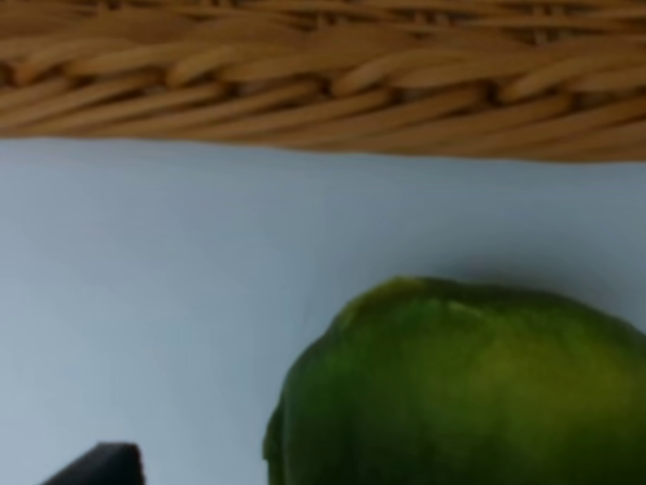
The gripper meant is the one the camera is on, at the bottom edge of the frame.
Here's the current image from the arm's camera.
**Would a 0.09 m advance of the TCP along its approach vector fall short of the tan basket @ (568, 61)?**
No

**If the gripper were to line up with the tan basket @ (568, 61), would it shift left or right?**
Right

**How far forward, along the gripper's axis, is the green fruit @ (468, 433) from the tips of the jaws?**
Around 0.4 in

